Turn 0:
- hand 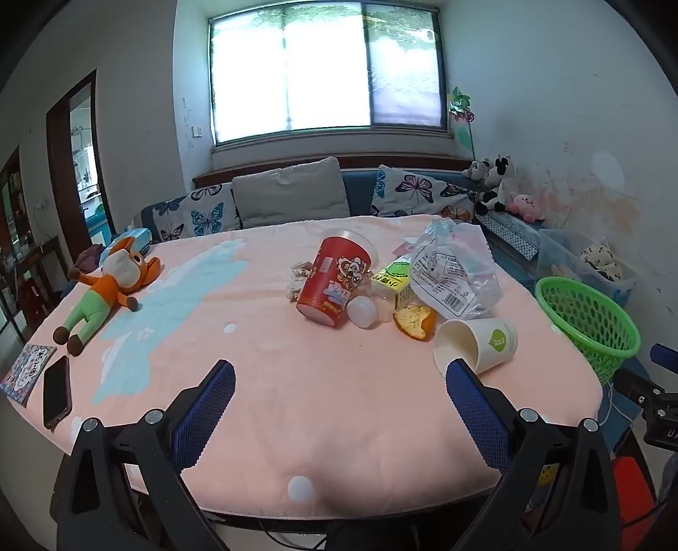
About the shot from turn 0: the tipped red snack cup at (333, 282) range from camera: 324 mm
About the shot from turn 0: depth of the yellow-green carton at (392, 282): 353 mm
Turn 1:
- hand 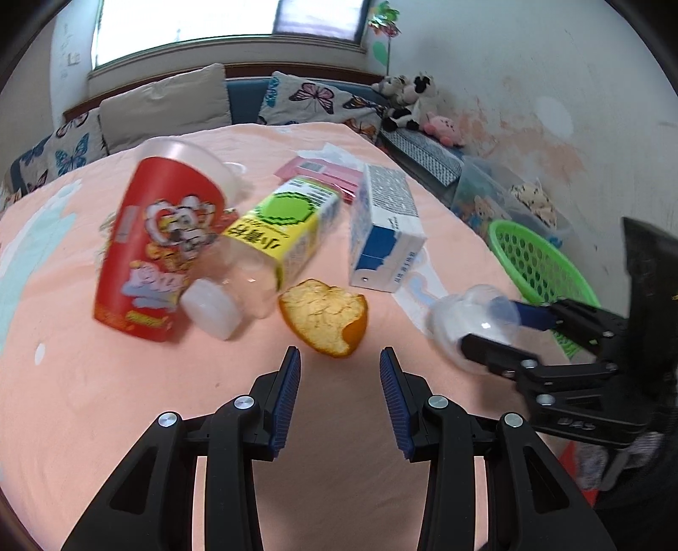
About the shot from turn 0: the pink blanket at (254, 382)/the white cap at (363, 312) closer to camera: the pink blanket
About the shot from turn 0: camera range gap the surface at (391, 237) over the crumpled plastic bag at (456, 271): 319 mm
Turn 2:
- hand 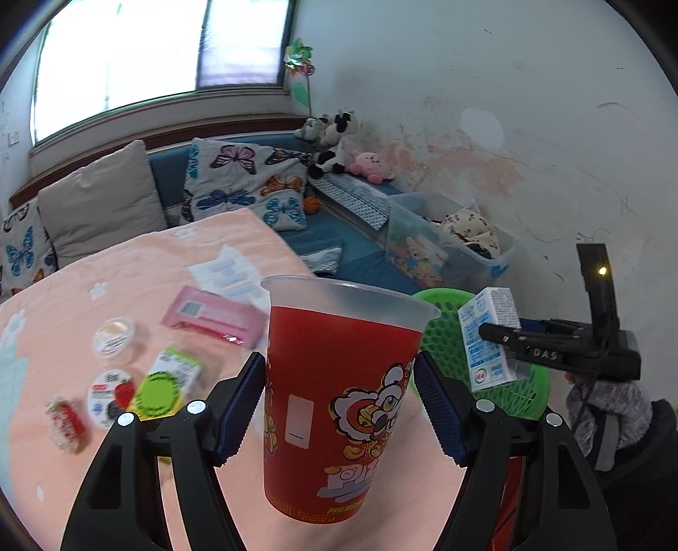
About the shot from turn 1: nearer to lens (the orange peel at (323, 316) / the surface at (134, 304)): the surface at (134, 304)
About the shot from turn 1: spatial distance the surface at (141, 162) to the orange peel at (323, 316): 157 mm
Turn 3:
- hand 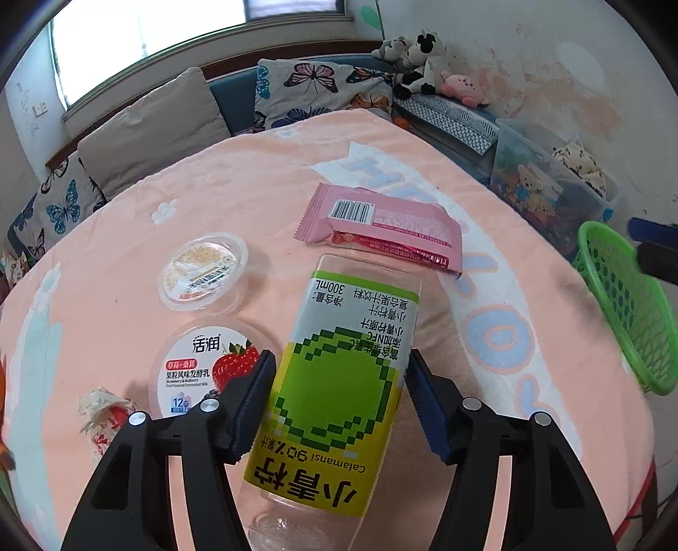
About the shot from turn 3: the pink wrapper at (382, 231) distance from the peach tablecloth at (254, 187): 161 mm
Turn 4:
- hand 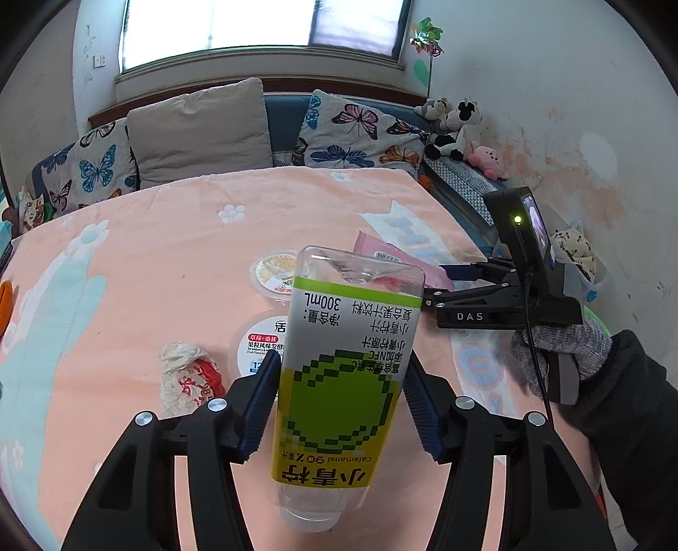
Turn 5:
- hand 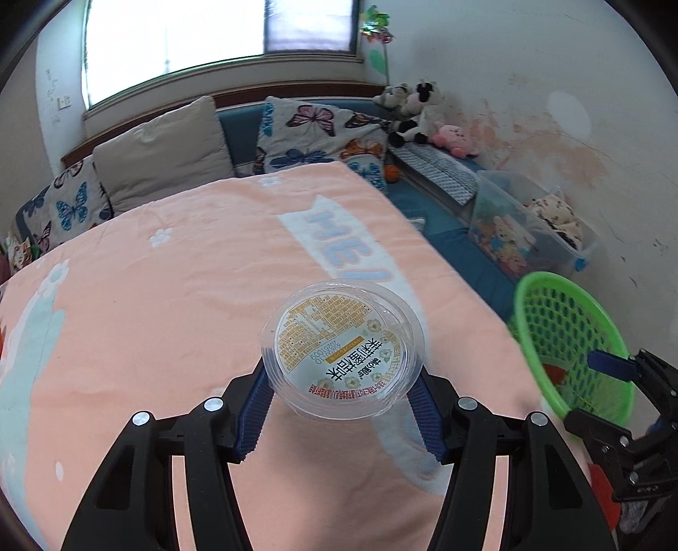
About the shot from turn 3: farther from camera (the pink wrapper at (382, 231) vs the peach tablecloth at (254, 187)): the peach tablecloth
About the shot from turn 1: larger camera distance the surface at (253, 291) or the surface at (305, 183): the surface at (305, 183)
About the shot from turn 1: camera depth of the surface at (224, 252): 157 mm
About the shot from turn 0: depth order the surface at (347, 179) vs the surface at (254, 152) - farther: the surface at (254, 152)
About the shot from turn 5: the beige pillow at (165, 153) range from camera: 755 mm
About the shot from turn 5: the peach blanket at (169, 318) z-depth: 226 mm
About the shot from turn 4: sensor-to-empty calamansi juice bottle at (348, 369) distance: 90 mm
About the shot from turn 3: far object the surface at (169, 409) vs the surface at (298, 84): the surface at (298, 84)
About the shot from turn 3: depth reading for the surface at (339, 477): 77 mm
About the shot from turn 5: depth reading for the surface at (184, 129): 747 mm
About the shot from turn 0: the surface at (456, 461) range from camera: 177 mm
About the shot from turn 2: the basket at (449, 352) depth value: 480 mm
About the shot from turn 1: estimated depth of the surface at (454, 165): 905 mm
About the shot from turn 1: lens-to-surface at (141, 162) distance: 116 mm
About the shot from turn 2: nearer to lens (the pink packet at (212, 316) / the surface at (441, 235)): the pink packet at (212, 316)
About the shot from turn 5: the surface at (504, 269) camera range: 730 mm
